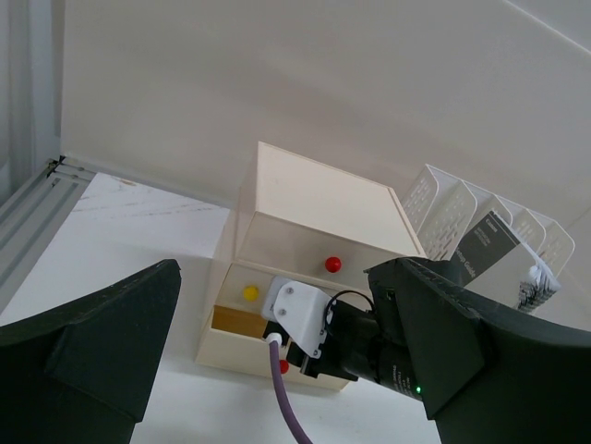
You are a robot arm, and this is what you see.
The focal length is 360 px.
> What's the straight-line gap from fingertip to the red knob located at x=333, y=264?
Approx. 282 mm.
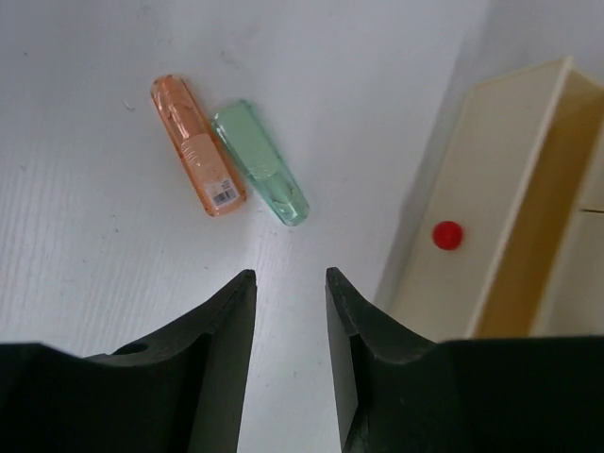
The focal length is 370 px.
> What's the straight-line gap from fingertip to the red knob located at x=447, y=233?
Approx. 132 mm.
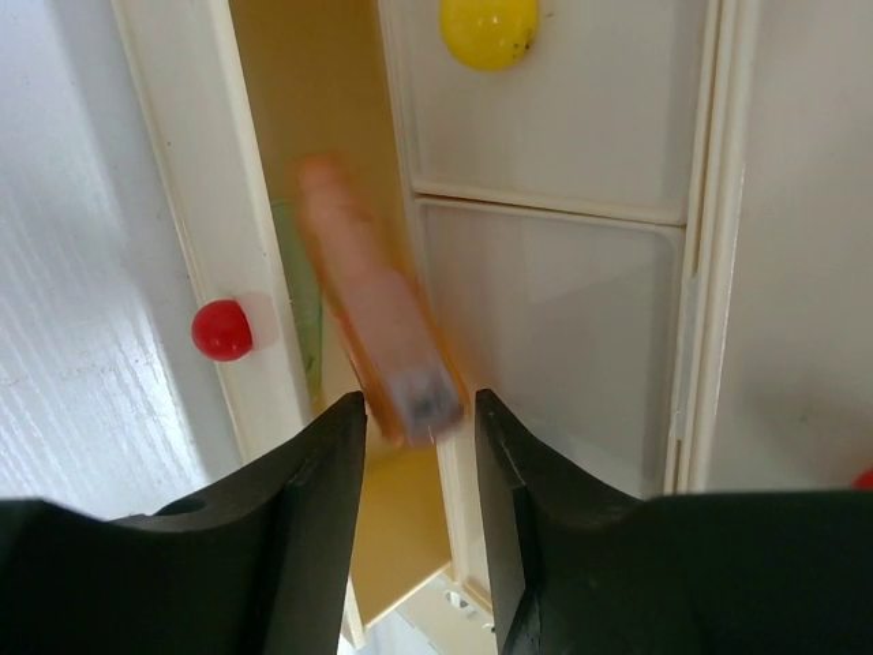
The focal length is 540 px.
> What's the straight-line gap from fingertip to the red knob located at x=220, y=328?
Approx. 65 mm.
